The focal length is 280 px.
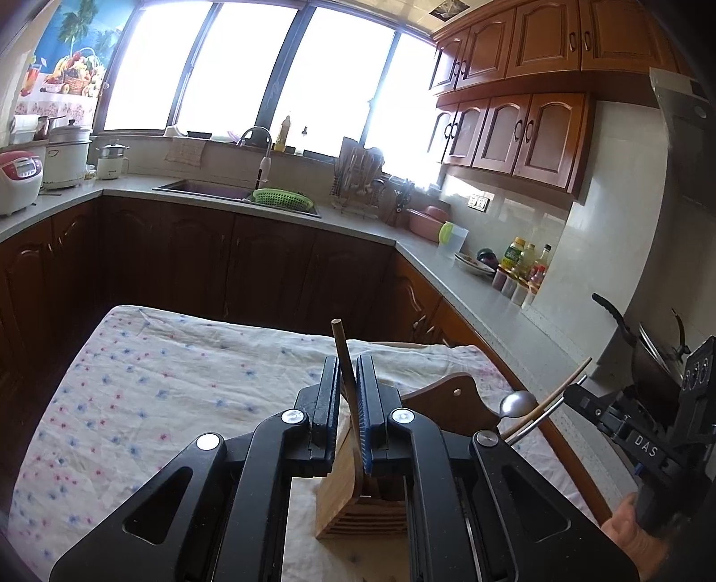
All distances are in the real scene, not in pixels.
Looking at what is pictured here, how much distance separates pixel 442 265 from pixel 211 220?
97.2 cm

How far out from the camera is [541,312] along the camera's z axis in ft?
2.499

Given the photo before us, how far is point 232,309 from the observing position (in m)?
1.234

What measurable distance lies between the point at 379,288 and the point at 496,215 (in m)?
0.786

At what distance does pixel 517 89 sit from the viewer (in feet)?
2.502

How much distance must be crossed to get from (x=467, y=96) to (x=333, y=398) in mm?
1641

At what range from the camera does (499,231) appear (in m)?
1.281

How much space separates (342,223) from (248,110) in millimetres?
1093

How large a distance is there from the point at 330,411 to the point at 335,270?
46.06 inches

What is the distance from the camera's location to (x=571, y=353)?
61.3 centimetres

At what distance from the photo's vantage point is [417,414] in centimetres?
8.1

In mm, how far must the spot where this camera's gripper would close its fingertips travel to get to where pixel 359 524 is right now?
149

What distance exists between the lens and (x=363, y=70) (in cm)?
142.1

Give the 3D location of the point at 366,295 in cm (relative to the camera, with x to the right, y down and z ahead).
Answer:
(10.5, 0.6, 133.3)

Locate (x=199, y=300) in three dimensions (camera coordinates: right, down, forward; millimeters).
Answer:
(-680, 29, 1173)

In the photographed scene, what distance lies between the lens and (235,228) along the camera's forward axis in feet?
3.514

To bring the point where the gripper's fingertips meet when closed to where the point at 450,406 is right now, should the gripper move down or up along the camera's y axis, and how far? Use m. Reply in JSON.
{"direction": "down", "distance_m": 0.051}

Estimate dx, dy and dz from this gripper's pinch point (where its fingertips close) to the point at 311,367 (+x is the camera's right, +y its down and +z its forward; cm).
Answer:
(-5.0, 7.7, 28.0)

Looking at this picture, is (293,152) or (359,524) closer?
(359,524)

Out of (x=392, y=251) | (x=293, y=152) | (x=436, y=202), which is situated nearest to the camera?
(x=392, y=251)

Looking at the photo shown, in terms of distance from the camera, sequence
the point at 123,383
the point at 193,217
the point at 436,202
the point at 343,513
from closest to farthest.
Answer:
the point at 343,513 < the point at 123,383 < the point at 193,217 < the point at 436,202

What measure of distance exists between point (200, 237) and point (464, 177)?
5.273 ft

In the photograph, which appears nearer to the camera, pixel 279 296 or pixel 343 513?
pixel 343 513

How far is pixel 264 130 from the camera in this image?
4.232 feet

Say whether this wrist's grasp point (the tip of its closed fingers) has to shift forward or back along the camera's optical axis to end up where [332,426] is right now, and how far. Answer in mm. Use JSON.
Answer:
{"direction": "back", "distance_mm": 53}

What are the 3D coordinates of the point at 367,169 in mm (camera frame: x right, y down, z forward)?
(126, -676, 1394)

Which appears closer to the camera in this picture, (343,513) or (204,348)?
(343,513)
